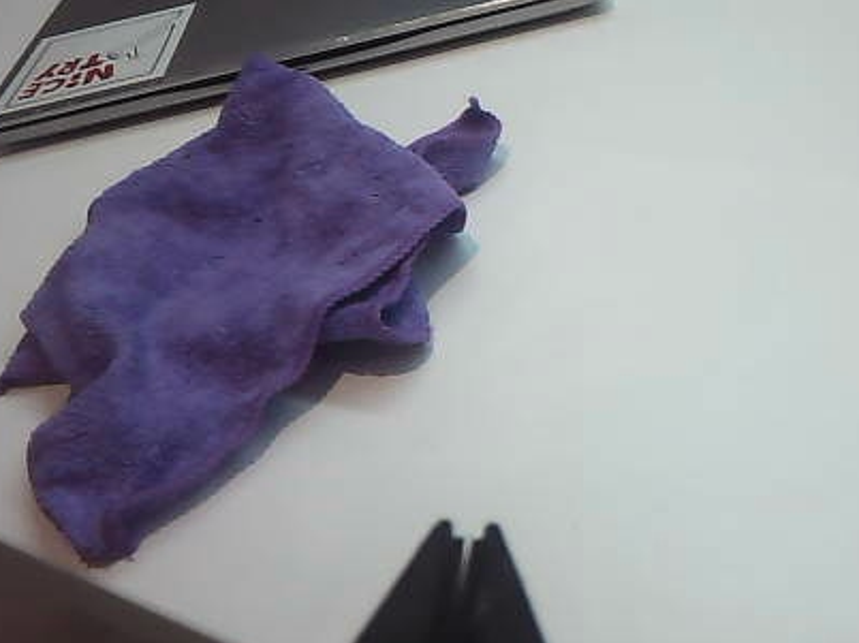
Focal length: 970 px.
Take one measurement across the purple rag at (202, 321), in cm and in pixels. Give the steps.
Physical span ≈ 15.6 cm
Endpoints: (30, 476), (399, 145)
Span in pixels = √((399 − 30)² + (476 − 145)²) = 496 px
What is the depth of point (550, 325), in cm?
31.0
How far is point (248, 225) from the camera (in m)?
0.364
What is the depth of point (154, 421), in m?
0.285
